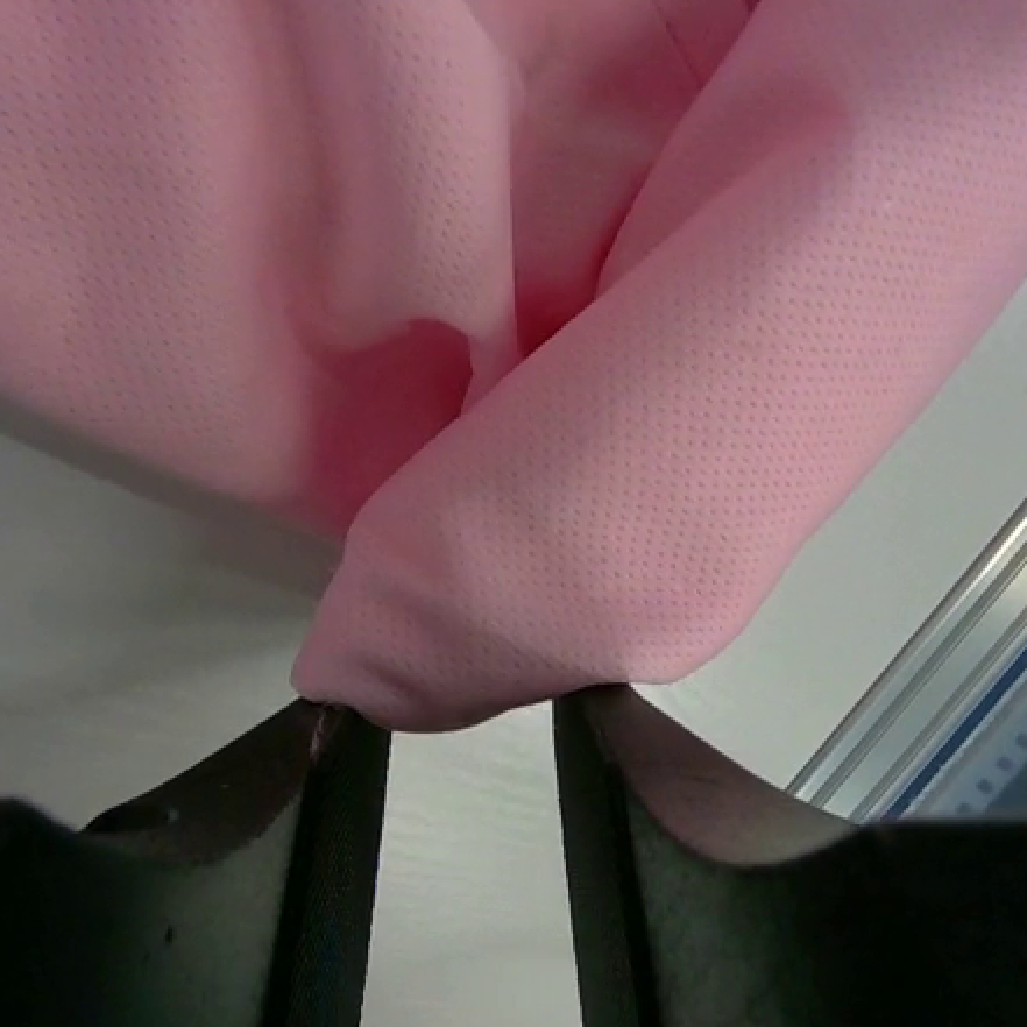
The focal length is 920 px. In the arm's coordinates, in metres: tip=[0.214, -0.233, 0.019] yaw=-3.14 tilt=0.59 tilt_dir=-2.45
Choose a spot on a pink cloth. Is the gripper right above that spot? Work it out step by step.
Pink cloth: at (261, 222)
Where the gripper would land: (427, 598)
Offset right in the picture ≈ -0.024 m
Offset up in the picture ≈ 0.068 m
Picture right, in the arm's axes = (cos(yaw), sin(yaw)) = (cos(-3.14), sin(-3.14)) = (-1.000, -0.002)
Picture up, in the arm's axes = (-sin(yaw), cos(yaw)) = (0.002, -1.000)
Move = offset right · picture right + offset up · picture up = -0.024 · (-1.000, -0.002) + 0.068 · (0.002, -1.000) = (0.024, -0.068) m
New position = tip + move = (0.214, -0.233) + (0.024, -0.068) = (0.238, -0.301) m
Distance to move = √(0.024² + (-0.068)²) = 0.072 m
Lined up (within 0.02 m)? 0.072 ≥ 0.02, so no
